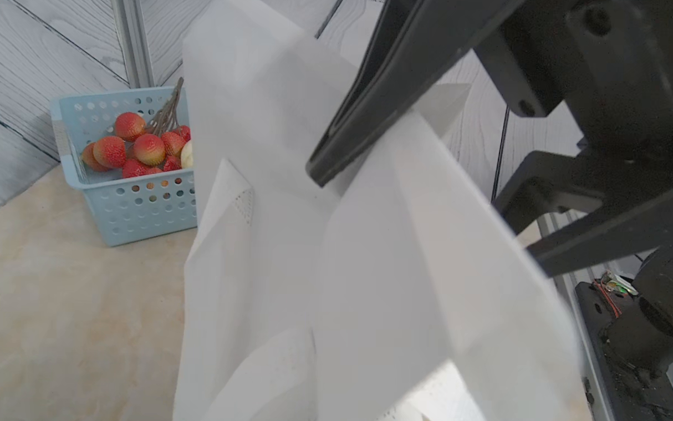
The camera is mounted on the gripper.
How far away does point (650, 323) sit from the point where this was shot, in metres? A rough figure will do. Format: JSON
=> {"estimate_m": 0.38}
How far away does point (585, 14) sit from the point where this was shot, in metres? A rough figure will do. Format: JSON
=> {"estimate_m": 0.10}
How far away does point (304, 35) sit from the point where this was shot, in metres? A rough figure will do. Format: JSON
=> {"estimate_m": 0.14}
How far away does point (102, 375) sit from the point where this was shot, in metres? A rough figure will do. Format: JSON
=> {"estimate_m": 0.29}
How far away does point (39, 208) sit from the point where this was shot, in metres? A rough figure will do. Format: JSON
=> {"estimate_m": 0.43}
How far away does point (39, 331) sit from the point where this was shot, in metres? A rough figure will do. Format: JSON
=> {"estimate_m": 0.31}
